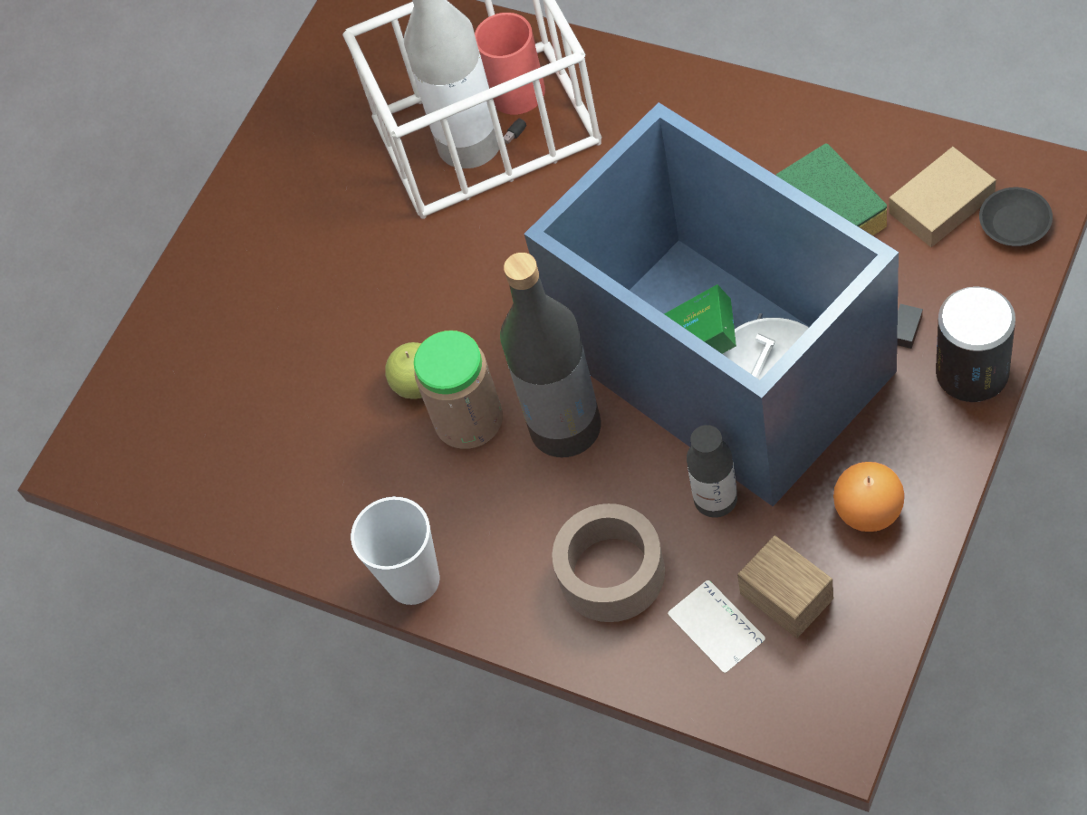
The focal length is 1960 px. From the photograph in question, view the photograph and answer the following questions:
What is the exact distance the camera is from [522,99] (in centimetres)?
224.9

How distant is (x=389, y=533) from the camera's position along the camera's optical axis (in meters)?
1.959

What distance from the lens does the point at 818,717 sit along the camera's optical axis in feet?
6.090

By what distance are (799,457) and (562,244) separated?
319 millimetres

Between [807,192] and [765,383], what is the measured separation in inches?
15.25

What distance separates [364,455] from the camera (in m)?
2.073

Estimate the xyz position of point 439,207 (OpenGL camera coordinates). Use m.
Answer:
(-0.117, 0.225, -2.209)

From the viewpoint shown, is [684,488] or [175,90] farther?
[175,90]

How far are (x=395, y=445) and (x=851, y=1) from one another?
4.881ft

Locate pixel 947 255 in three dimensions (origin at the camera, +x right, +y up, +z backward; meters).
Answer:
(0.430, 0.162, -2.090)

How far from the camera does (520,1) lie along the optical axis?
3.312 metres

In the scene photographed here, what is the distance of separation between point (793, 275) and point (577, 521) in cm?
33.8

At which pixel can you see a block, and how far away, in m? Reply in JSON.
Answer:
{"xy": [908, 324], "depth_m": 2.038}

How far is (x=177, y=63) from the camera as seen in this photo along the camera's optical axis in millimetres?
3355

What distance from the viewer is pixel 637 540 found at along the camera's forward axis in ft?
6.415

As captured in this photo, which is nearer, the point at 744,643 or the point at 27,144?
the point at 744,643

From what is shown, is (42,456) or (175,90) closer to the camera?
(42,456)

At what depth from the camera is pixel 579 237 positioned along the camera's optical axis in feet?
6.474

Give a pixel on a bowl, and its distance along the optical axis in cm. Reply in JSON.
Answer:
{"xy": [1015, 216], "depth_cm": 209.6}
